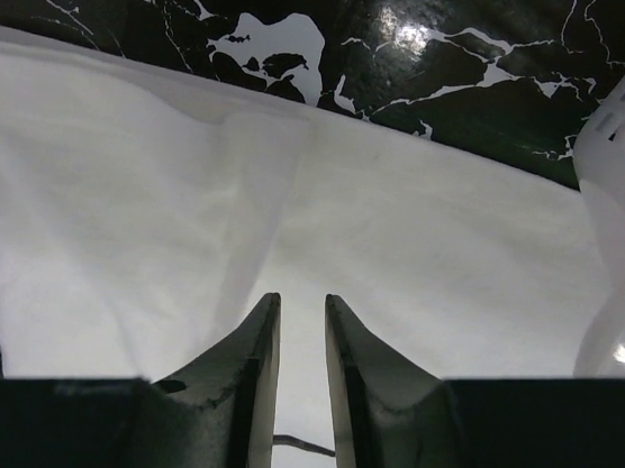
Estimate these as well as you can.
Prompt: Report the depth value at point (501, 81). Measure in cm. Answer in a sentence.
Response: That's 15.6 cm.

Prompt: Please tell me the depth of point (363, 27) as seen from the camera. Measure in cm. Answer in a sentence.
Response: It's roughly 14.9 cm from the lens.

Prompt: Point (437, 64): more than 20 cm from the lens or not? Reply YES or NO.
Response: NO

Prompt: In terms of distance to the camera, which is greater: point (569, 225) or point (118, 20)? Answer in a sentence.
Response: I think point (569, 225).

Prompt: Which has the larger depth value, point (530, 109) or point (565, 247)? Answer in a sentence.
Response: I'd go with point (565, 247).

